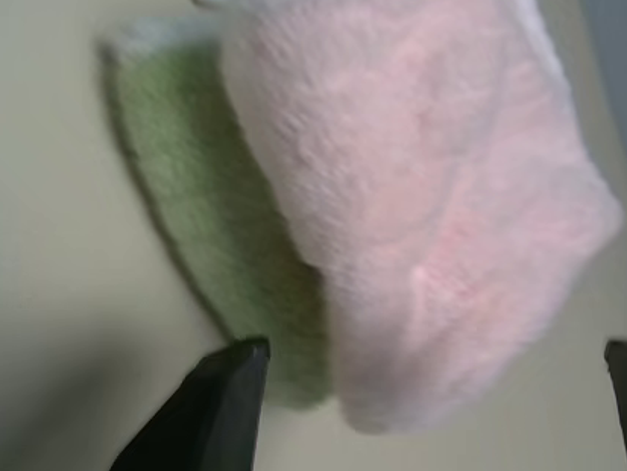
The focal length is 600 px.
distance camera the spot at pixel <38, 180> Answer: Approx. 17.5 centimeters
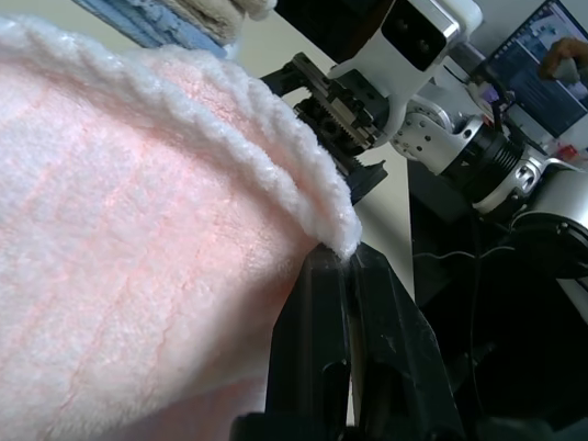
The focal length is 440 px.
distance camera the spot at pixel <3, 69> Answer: Approx. 11.2 centimeters
